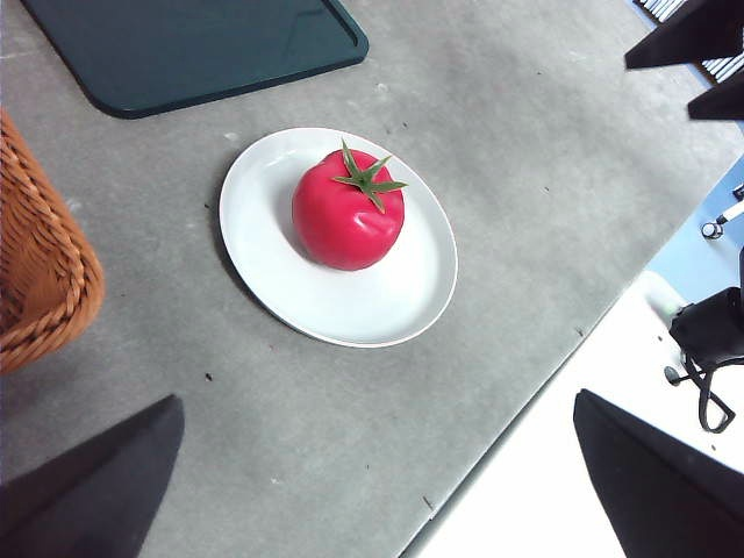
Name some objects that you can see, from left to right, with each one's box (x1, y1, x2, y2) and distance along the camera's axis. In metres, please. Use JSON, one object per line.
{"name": "brown wicker basket", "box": [0, 107, 105, 374], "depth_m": 0.259}
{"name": "dark green tray", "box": [22, 0, 369, 119], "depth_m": 0.394}
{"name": "white plate", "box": [220, 128, 458, 348], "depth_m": 0.397}
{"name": "red tomato", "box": [292, 143, 406, 271], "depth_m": 0.344}

